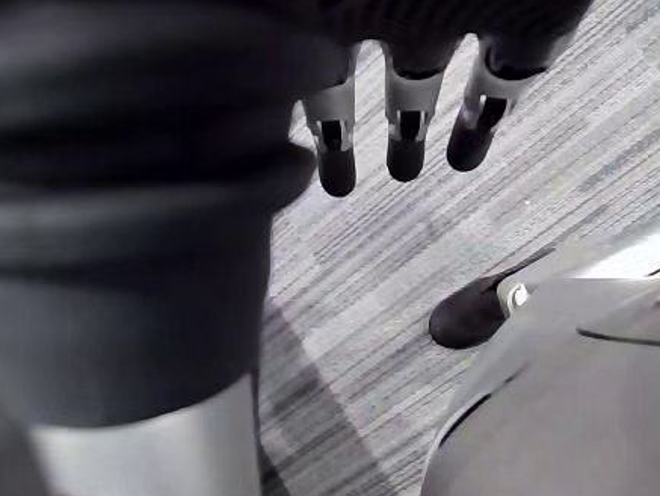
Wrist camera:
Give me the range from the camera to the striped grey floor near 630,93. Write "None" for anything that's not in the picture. 22in
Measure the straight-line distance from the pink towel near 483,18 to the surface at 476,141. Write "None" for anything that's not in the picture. None
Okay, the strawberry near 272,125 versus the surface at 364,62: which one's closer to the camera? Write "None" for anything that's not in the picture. None
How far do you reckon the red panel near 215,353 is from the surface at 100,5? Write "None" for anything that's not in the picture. None
